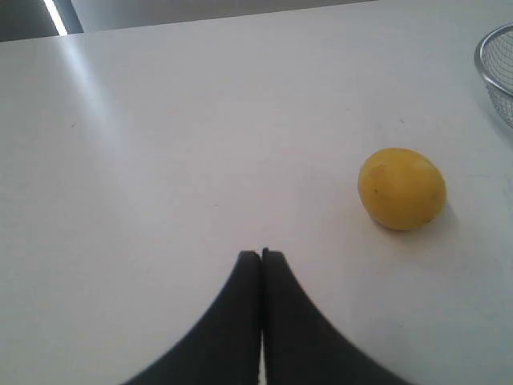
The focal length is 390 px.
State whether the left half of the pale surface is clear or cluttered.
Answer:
The left half of the surface is clear.
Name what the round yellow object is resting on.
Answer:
A pale, flat surface
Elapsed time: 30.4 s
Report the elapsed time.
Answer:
30.4 s
How much farther forward along the gripper's axis is the lemon at pixel 401,188 than the fingertips in centimeters? Leave out the unit.
Answer:
14.0
How far must the arm move sideways so the gripper is aligned with the lemon at pixel 401,188 in centimeters? Leave out the unit. Use signs: + is right.
Answer:
9.5
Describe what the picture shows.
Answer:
A round yellow object that looks like a fruit sits on a plain pale surface, with part of a mesh item at the right edge and a dark pointed gripper part at the bottom.
